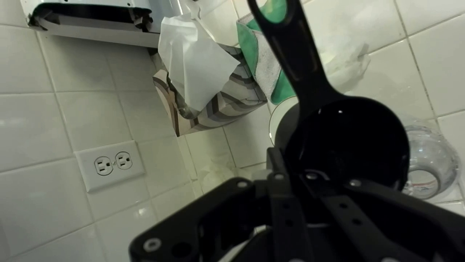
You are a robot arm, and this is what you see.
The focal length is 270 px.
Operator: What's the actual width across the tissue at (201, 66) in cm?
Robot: Something like 10.8 cm.
